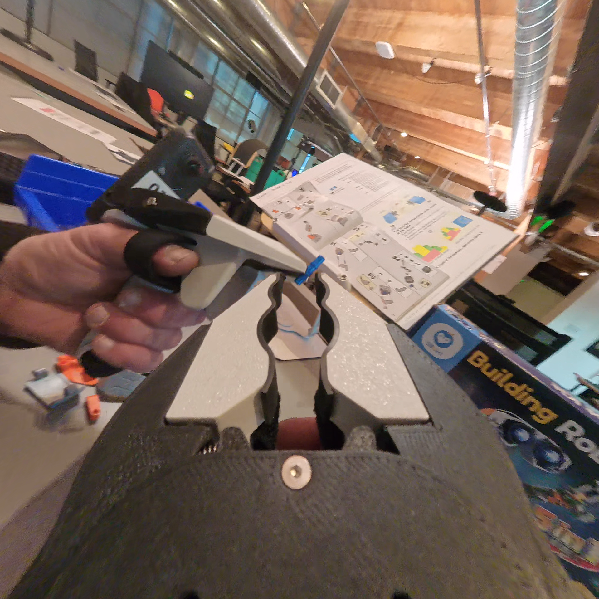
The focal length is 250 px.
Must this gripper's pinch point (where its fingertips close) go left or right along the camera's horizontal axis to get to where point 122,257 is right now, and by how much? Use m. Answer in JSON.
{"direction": "left", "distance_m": 0.110}

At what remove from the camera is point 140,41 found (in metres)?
4.66

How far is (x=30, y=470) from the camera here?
0.602ft

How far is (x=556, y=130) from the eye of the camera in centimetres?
204.7

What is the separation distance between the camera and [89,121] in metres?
1.20

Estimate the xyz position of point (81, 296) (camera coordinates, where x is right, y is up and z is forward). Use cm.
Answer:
(-14.1, 0.2, 16.3)

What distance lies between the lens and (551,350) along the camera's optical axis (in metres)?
0.99

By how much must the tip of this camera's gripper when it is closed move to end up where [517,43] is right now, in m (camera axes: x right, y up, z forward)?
(1.656, 1.931, 1.761)

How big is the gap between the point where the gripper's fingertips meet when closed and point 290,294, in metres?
0.55

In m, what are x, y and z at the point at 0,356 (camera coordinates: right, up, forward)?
(-0.274, -0.052, 0.230)

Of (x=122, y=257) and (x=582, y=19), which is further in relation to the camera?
(x=582, y=19)

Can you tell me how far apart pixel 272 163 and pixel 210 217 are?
1.10 metres

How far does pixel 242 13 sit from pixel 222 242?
18.484 ft

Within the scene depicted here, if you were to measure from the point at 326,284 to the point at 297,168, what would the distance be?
5451mm

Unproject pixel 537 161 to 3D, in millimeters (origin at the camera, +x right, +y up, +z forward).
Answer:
(3648, 2113, 3854)

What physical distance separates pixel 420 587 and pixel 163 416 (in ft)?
0.20

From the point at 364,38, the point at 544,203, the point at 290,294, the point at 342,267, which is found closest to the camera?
the point at 342,267

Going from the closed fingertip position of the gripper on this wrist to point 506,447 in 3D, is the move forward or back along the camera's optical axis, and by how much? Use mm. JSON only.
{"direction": "forward", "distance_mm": 128}

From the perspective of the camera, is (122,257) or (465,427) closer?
(465,427)

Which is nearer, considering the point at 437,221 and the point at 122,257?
the point at 122,257

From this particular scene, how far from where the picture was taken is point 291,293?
702 mm

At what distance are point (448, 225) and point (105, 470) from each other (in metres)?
0.54

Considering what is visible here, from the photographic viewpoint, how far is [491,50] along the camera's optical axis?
8.910 feet

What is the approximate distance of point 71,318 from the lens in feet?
0.54

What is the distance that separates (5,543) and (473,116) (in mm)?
5441

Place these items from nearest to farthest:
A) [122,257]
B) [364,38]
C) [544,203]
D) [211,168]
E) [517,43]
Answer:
1. [122,257]
2. [211,168]
3. [517,43]
4. [364,38]
5. [544,203]

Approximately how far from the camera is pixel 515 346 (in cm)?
109.6
